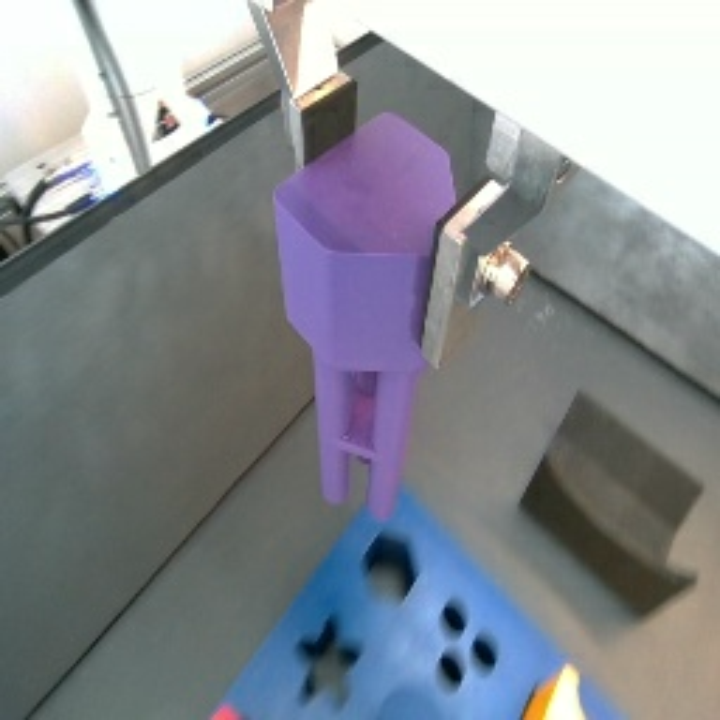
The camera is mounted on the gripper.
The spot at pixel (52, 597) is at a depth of 13.5 in.
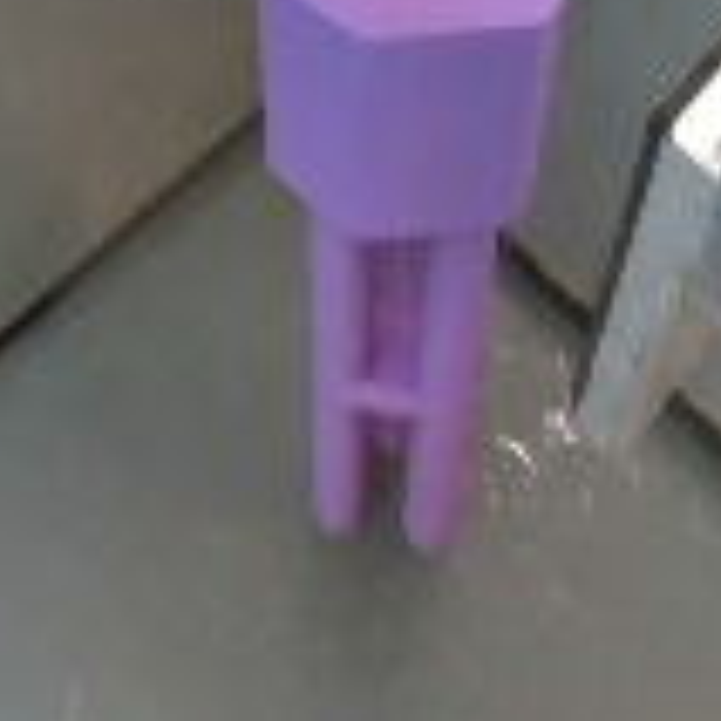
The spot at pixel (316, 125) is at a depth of 8.0 in.
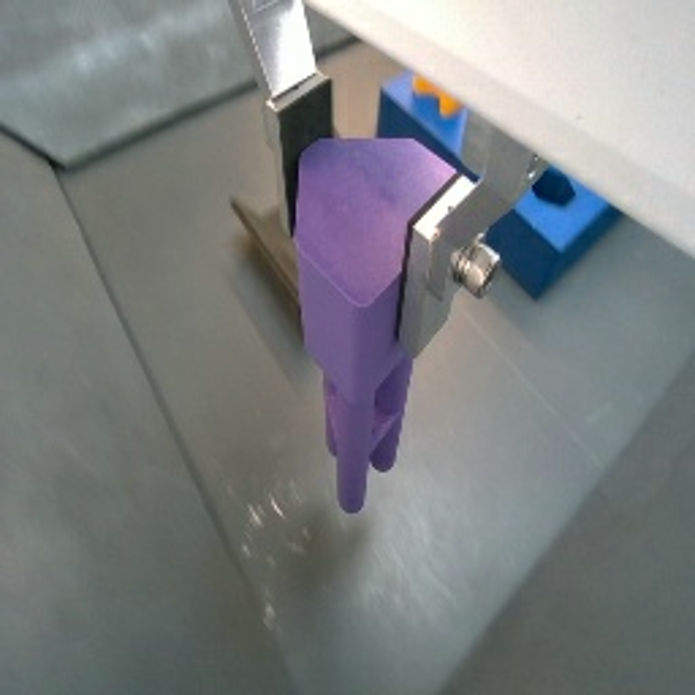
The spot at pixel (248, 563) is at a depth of 11.1 in.
